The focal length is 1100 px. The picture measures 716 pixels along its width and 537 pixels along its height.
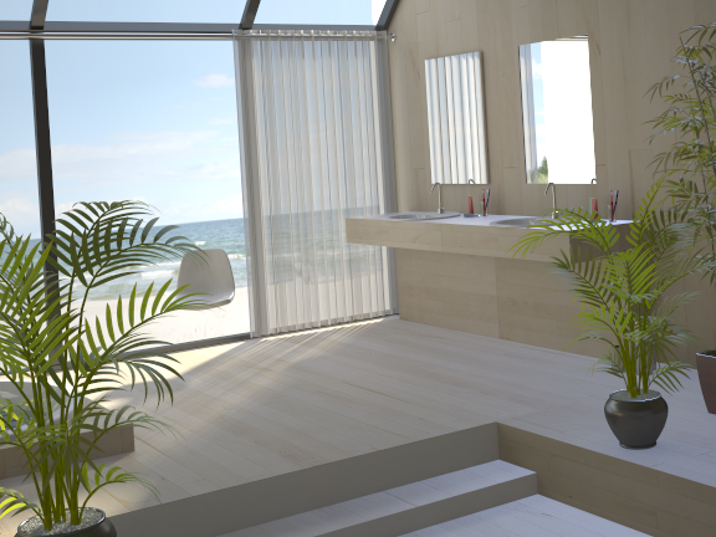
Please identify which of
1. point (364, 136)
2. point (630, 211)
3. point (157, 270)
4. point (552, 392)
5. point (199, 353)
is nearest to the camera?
point (552, 392)

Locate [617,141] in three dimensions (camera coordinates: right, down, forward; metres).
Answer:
(1.45, -0.71, 6.05)

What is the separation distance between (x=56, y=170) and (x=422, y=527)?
13.6m

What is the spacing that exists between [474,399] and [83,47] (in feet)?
42.9

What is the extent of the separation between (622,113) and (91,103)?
12.5 metres

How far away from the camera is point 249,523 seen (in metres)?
4.48

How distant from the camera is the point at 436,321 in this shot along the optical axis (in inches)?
301

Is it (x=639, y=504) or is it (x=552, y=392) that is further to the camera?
(x=552, y=392)

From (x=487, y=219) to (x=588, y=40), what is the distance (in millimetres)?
1304

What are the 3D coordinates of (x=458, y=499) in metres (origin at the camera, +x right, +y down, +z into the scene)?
(0.42, 0.94, 4.63)

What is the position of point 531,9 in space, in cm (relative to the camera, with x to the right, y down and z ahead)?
(106, -158, 656)

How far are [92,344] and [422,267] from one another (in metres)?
4.52

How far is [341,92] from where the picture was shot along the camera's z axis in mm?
7848

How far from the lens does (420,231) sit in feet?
22.8

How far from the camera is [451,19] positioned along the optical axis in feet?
24.0

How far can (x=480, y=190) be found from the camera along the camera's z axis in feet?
23.8

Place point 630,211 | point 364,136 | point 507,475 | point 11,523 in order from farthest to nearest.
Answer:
point 364,136 → point 630,211 → point 507,475 → point 11,523

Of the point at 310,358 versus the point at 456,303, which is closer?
the point at 310,358

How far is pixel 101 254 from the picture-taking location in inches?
136

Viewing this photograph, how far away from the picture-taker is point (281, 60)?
7.52 meters

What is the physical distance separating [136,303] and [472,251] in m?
11.9

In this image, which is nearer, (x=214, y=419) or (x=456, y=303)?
(x=214, y=419)

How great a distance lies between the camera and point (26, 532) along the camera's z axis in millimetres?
3380
